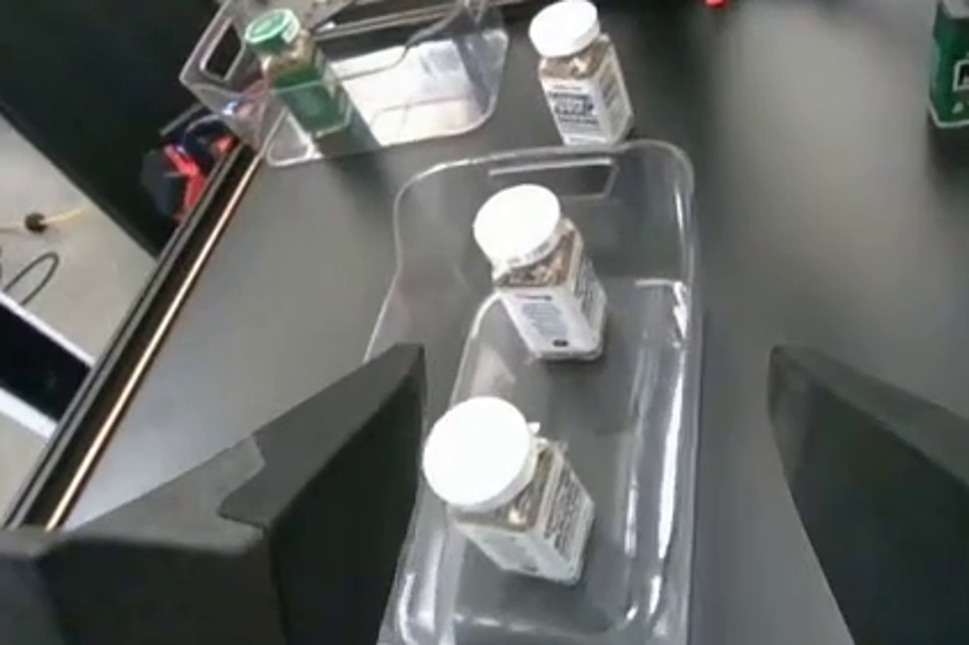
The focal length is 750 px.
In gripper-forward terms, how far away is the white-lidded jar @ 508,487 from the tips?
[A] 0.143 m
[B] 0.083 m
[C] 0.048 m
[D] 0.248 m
A
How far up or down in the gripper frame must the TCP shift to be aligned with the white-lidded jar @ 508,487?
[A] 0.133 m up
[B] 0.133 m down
B
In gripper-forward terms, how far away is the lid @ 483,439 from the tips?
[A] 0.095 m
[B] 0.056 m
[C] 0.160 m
C
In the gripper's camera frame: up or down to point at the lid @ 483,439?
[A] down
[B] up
A
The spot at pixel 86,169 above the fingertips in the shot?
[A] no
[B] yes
B
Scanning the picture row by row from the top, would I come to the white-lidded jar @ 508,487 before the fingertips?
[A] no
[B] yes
A
